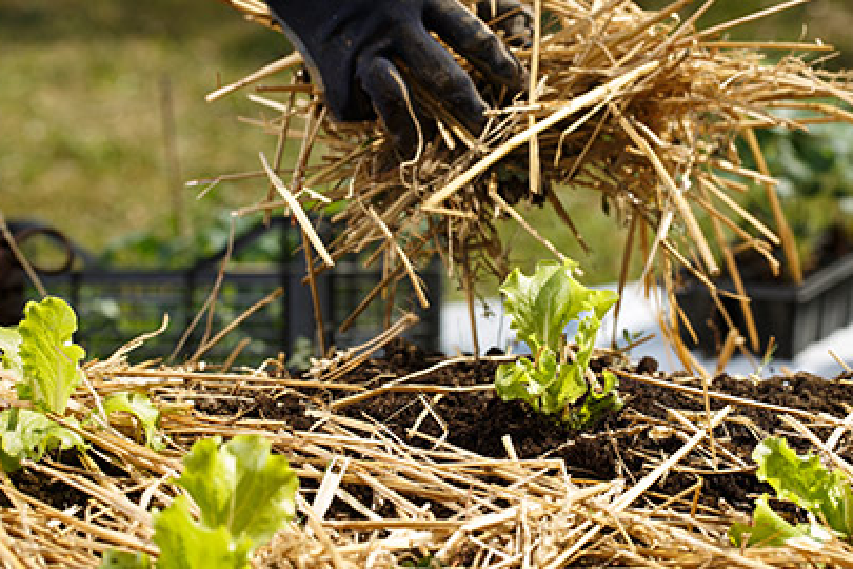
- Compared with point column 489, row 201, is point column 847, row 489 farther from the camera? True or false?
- False.
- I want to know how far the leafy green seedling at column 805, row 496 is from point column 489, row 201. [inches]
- Looks like 13.3 inches.
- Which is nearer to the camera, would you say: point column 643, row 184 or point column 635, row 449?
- Looks like point column 635, row 449.
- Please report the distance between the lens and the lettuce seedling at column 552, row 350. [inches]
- That's 36.0 inches.
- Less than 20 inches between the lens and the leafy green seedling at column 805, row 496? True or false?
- False.
